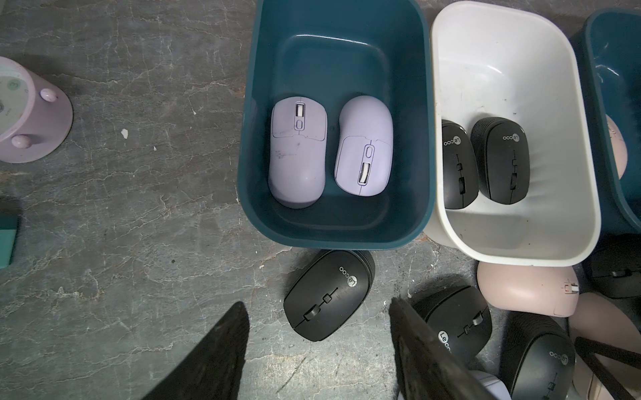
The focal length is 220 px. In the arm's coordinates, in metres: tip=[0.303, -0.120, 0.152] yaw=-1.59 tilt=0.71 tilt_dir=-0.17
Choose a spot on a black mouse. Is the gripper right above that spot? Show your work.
Black mouse: at (328, 293)
Going straight down, the gripper lands at: (304, 279)
Gap right in the image ≈ 0.021 m
Gap up in the image ≈ -0.012 m
Image right, in the arm's axes = (cos(yaw), sin(yaw)) = (cos(-1.59), sin(-1.59)) = (-0.019, -1.000)
Image up, in the arm's axes = (-sin(yaw), cos(yaw)) = (1.000, -0.019)
Move = gap right · image right + gap up · image up = 0.021 · (-0.019, -1.000) + (-0.012) · (1.000, -0.019) = (-0.012, -0.021) m
New position = tip + move = (0.303, -0.120) + (-0.012, -0.021) = (0.291, -0.141) m
Length of the move = √((-0.012)² + (-0.021)²) = 0.024 m
Lined up (within 0.02 m)? 0.024 ≥ 0.02, so no
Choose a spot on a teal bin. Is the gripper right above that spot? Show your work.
Teal bin: at (335, 50)
Going straight down, the gripper lands at: (304, 279)
Gap right in the image ≈ 0.035 m
Gap up in the image ≈ 0.246 m
Image right, in the arm's axes = (cos(yaw), sin(yaw)) = (cos(-1.59), sin(-1.59)) = (-0.019, -1.000)
Image up, in the arm's axes = (-sin(yaw), cos(yaw)) = (1.000, -0.019)
Move = gap right · image right + gap up · image up = 0.035 · (-0.019, -1.000) + 0.246 · (1.000, -0.019) = (0.245, -0.040) m
New position = tip + move = (0.303, -0.120) + (0.245, -0.040) = (0.548, -0.160) m
Length of the move = √(0.245² + (-0.040)²) = 0.248 m
Lined up (within 0.02 m)? 0.248 ≥ 0.02, so no
